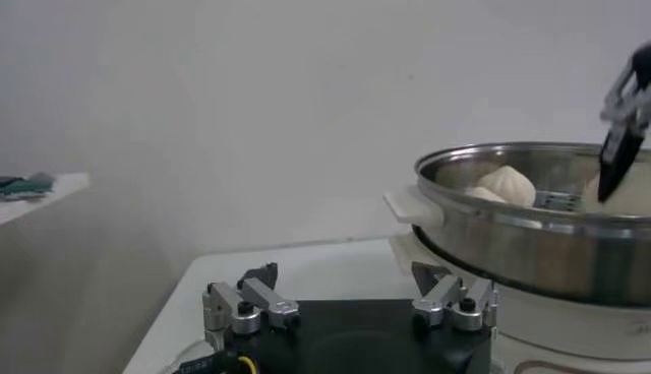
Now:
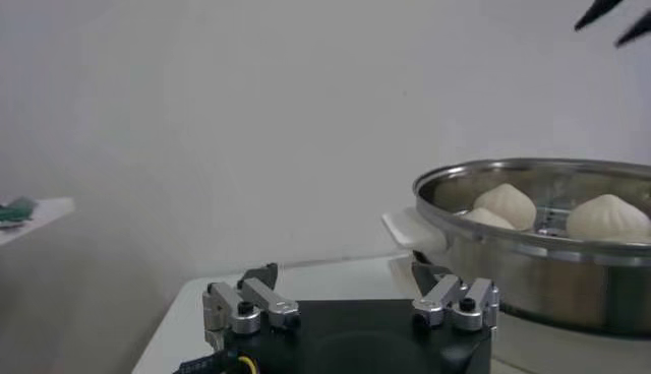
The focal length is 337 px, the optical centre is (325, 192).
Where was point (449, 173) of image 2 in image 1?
[451, 155]
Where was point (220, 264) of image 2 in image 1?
[227, 243]
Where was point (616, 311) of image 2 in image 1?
[604, 281]
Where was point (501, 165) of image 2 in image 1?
[503, 148]
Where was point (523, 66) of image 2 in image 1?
[530, 51]
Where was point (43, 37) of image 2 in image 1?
[56, 16]
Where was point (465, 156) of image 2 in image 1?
[469, 140]
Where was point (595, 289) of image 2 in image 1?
[585, 260]
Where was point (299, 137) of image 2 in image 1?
[305, 119]
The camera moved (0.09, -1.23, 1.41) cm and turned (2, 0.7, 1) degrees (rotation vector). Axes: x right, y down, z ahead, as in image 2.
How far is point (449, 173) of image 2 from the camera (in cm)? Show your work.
Same point in image 1: (451, 155)
Lens distortion: small
Corrected for the turn = (451, 155) rotated by (-2, -0.7, -1) degrees = (445, 165)
Disparity in y = 165 - 173 = -8 px, too small to triangulate
Estimated depth ≈ 45.2 cm
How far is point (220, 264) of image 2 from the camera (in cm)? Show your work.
Same point in image 1: (227, 243)
Lens distortion: small
Corrected for the turn = (227, 243) rotated by (-2, -0.7, -1) degrees = (223, 257)
Disparity in y = 257 - 264 = -7 px, too small to triangulate
Estimated depth ≈ 68.4 cm
